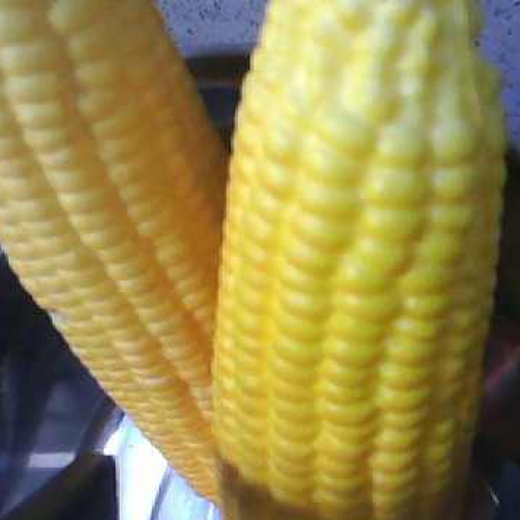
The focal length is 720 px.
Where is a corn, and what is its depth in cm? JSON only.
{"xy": [364, 200], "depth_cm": 8.3}
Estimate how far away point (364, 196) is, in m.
0.08
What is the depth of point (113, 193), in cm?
11.1
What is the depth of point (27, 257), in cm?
12.4
